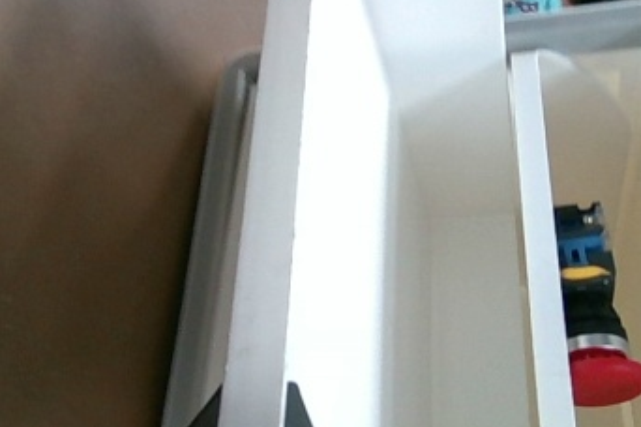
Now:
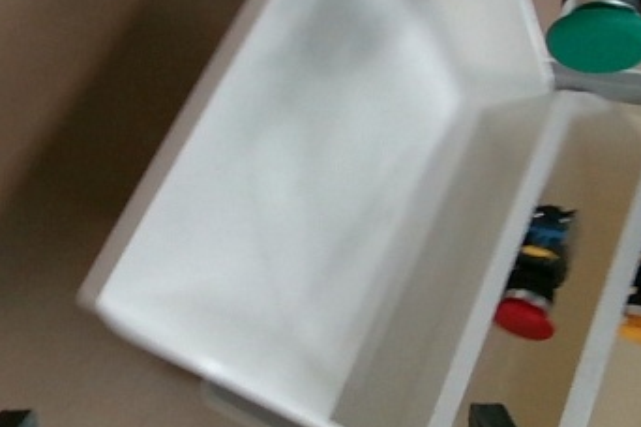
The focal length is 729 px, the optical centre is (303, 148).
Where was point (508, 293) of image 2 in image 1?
[571, 346]
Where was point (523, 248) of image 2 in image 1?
[563, 274]
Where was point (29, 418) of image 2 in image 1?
on the gripper
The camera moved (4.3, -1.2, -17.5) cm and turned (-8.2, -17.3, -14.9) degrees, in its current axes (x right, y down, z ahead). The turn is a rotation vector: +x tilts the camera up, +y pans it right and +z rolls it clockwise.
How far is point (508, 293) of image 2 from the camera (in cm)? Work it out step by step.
In image 1: (571, 346)
Lens distortion: small
Corrected for the turn = (571, 346) rotated by (8.2, 17.3, 14.9) degrees = (783, 361)
Disparity in x = 783 − 508 = 275 px
Pixels from centre = 783 − 303 = 480 px
Depth = (focal length × move right − pixels from centre × move ahead) / disparity = (729 × 4.3 − 480 × (-17.5)) / 275 = (3134.7 − (-8400)) / 275 = 11534.7 / 275 = 41.9 cm
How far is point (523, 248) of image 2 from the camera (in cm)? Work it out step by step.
In image 1: (563, 274)
Lens distortion: small
Corrected for the turn = (563, 274) rotated by (8.2, 17.3, 14.9) degrees = (801, 283)
Disparity in x = 801 − 523 = 278 px
Pixels from centre = 801 − 303 = 498 px
Depth = (focal length × move right − pixels from centre × move ahead) / disparity = (729 × 4.3 − 498 × (-17.5)) / 278 = (3134.7 − (-8715)) / 278 = 11849.7 / 278 = 42.6 cm
